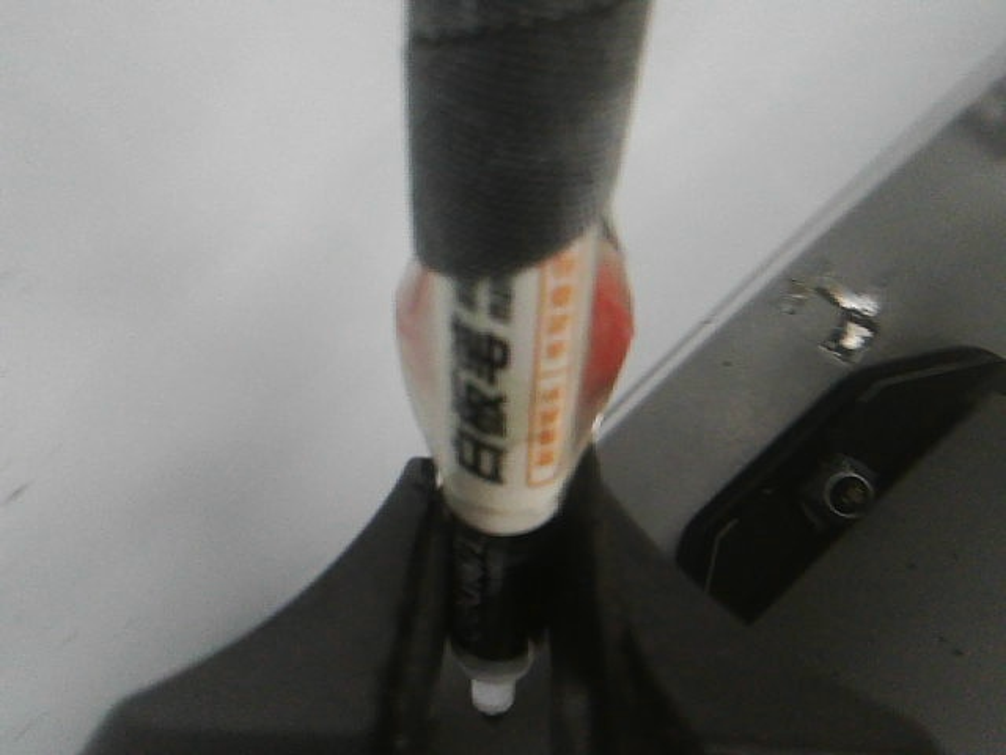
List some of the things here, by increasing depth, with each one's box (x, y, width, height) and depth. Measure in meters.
- black plastic part: [407, 0, 242, 278]; 0.065 m
- black plastic part: [86, 453, 852, 302]; 0.069 m
- black plastic part: [677, 348, 326, 273]; 0.941 m
- small silver metal piece: [780, 275, 102, 88]; 1.092 m

